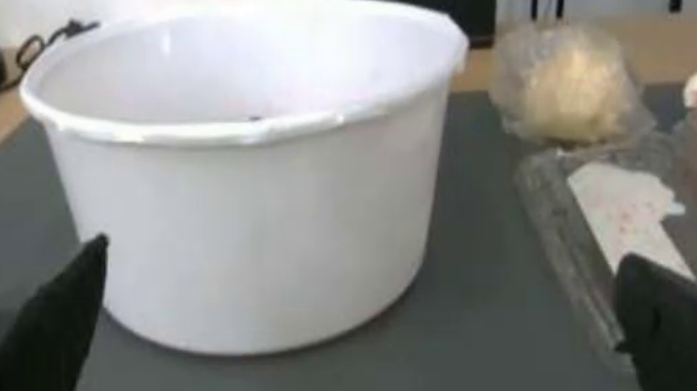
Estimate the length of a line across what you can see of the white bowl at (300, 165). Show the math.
True size ≈ 17.6 cm
Endpoints: (72, 211), (439, 138)
Size in pixels = √((439 − 72)² + (211 − 138)²) = 374 px
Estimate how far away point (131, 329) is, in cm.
33.0
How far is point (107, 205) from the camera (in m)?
0.288
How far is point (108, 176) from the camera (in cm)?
27.7
